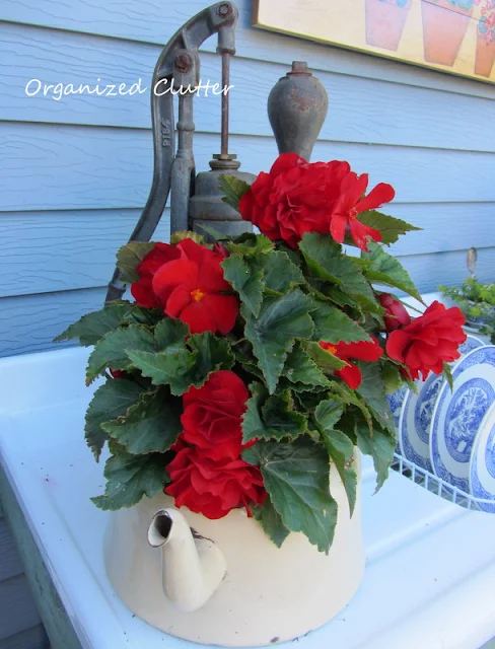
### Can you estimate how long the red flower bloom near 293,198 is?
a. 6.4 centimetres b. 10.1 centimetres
b

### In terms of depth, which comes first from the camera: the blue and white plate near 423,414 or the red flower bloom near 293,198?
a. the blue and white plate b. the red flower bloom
b

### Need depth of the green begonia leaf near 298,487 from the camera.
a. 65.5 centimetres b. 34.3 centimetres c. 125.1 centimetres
a

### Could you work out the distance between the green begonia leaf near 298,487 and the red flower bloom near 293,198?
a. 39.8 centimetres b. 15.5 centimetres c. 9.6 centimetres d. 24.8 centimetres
d

